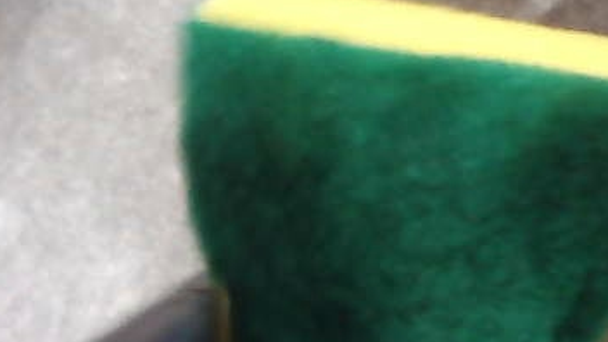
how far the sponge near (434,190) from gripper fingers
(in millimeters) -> 35 millimeters
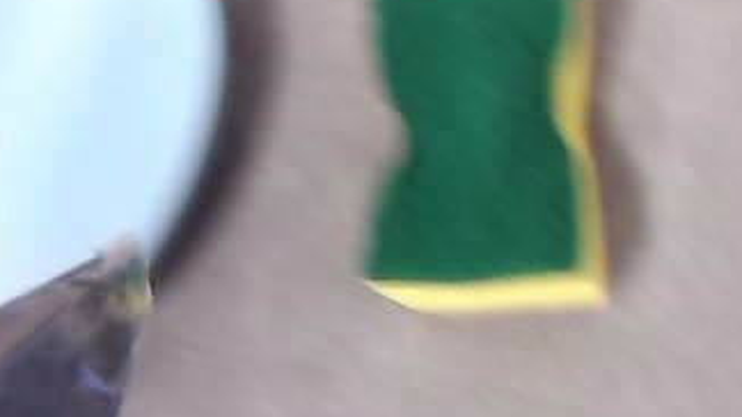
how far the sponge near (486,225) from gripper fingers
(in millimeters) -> 153 millimeters
